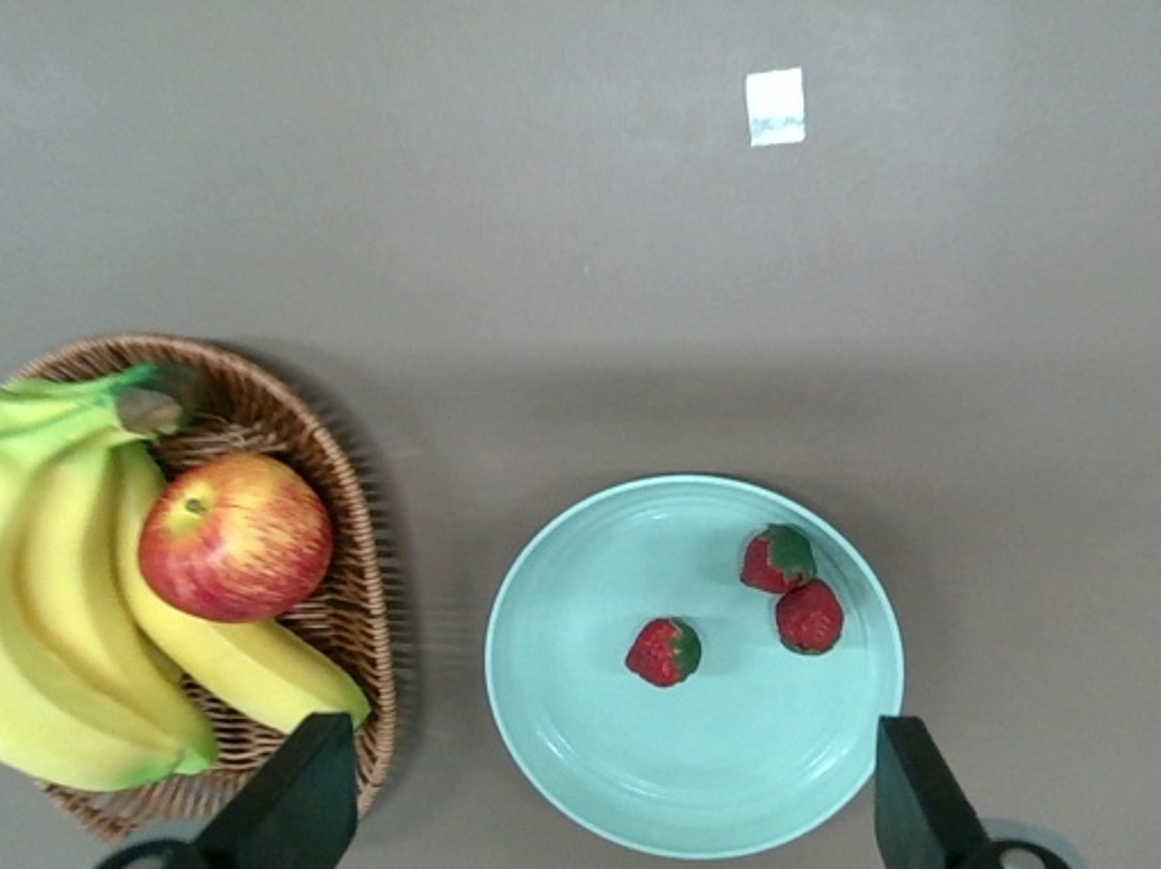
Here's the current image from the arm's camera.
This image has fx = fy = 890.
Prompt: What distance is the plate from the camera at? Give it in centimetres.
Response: 45.0

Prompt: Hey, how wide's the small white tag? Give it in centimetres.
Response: 2.5

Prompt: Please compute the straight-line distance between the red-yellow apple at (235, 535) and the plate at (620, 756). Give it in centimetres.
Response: 21.6

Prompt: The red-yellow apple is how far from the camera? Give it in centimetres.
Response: 37.2

